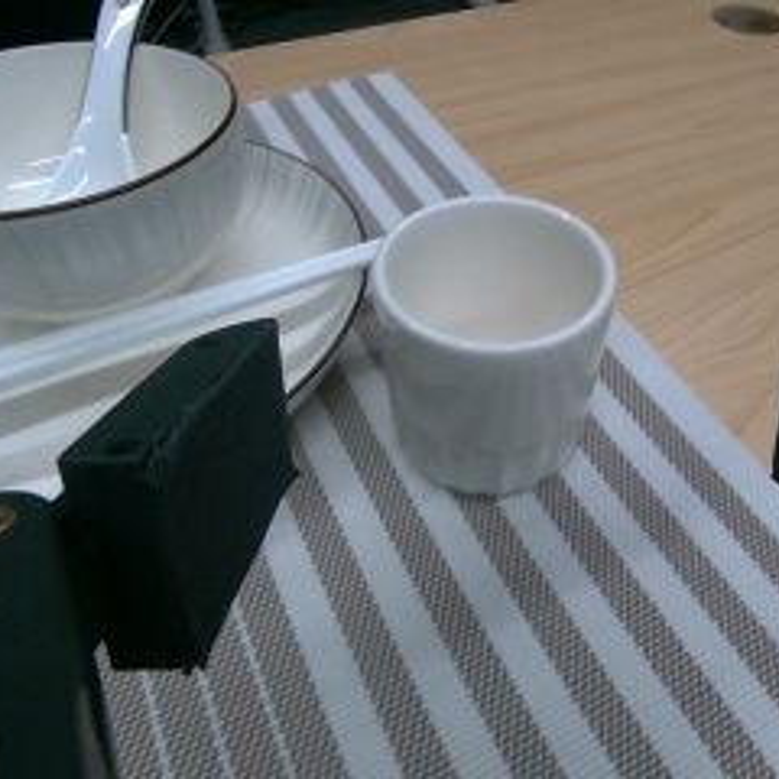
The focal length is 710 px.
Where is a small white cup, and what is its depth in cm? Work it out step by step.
Location: (494, 271)
Edges: (494, 196), (494, 494)
Size in the image = 494 - 196 = 298 px
True size: about 8.9 cm
Distance = focal length * true size / size in the image = 710 * 8.9 / 298 = 21.2 cm
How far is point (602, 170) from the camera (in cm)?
34.2
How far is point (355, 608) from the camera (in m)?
0.194
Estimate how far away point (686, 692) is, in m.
0.182
